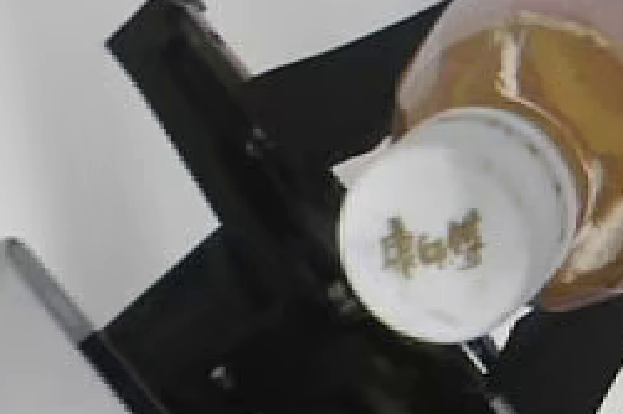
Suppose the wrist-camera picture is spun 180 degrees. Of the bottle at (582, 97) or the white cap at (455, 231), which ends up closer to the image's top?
the white cap
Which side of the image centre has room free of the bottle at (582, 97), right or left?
left
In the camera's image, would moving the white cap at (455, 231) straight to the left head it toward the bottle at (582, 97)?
no
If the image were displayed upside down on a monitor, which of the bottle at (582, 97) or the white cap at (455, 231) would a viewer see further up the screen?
the white cap
